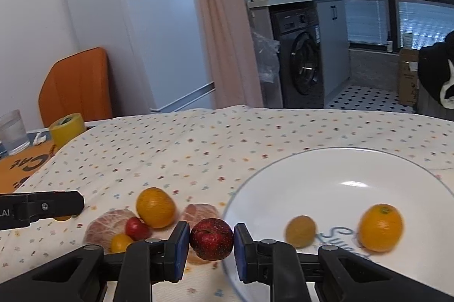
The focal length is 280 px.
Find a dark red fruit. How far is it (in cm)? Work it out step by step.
Pixel: (212, 238)
Endpoints: (211, 217), (211, 260)
Size in the image = 260 - 217 = 43 px
True size: about 2.1 cm
Depth = focal length * true size / size in the image = 280 * 2.1 / 43 = 13.7 cm
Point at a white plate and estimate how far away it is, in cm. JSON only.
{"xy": [337, 168], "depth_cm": 26.6}
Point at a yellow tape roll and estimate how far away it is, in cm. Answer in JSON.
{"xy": [66, 134], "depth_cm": 53.2}
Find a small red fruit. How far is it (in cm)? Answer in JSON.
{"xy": [136, 228], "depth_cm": 26.4}
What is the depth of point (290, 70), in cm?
162.4
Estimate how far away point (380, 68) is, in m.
2.17
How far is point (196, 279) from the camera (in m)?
0.22
